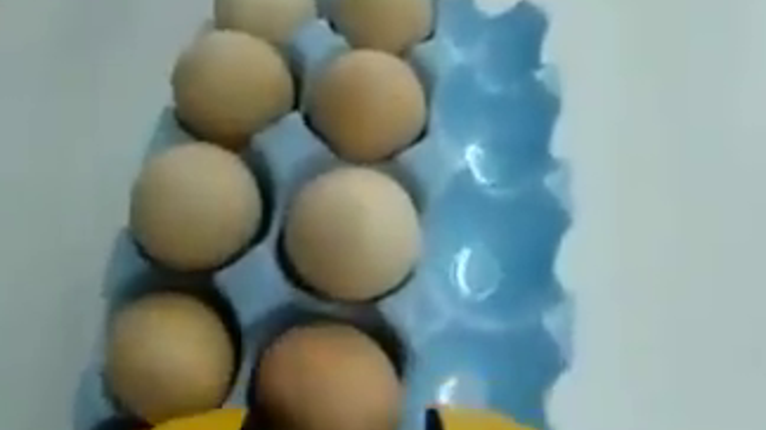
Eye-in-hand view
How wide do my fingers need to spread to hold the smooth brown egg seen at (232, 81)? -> 3.9 cm.
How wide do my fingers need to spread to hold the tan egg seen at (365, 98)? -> 3.6 cm.
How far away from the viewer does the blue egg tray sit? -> 14.1 cm.
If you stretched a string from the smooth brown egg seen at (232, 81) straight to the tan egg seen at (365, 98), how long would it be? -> 4.3 cm.
